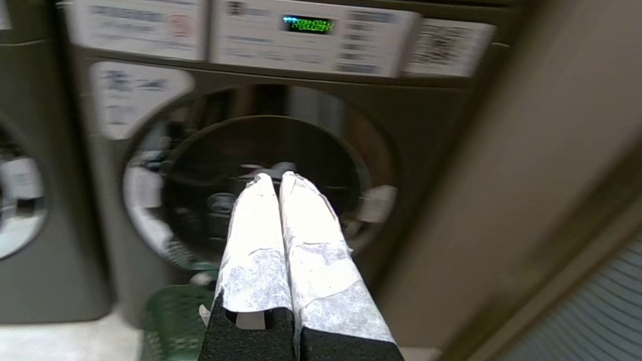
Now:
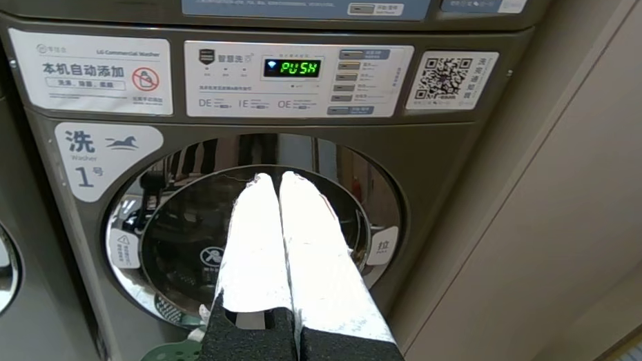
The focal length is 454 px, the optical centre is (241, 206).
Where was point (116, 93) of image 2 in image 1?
[152, 37]
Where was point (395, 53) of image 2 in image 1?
[399, 18]
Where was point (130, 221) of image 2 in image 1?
[151, 161]
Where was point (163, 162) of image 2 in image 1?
[187, 106]
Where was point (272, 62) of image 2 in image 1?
[290, 18]
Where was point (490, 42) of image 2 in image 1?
[484, 14]
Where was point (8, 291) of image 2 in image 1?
[34, 225]
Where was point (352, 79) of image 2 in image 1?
[359, 38]
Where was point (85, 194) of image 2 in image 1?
[113, 132]
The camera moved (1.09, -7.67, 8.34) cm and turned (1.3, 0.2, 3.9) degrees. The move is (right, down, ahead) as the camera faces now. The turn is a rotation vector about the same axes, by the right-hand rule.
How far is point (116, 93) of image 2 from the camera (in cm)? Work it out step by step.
Same point in image 1: (152, 37)
Lens distortion: small
Without the rotation = (152, 37) rotated by (-1.3, -0.2, -3.9) degrees = (140, 55)
Parallax in y = 55 - 93 = -38 px
Pixels from centre = 55 - 206 = -151 px
Depth = (focal length × move down - pixels from centre × move ahead) / parallax = (454 × (-7.67) - (-151) × 8.34) / (-38) = (-3482.18 - (-1259.34)) / (-38) = -2222.84 / (-38) = 58.5 cm
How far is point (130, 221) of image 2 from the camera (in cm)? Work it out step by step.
Same point in image 1: (151, 161)
Lens distortion: small
Without the rotation = (151, 161) rotated by (-1.3, -0.2, -3.9) degrees = (147, 178)
Parallax in y = 178 - 221 = -43 px
Pixels from centre = 178 - 206 = -28 px
Depth = (focal length × move down - pixels from centre × move ahead) / parallax = (454 × (-7.67) - (-28) × 8.34) / (-43) = (-3482.18 - (-233.52)) / (-43) = -3248.66 / (-43) = 75.6 cm
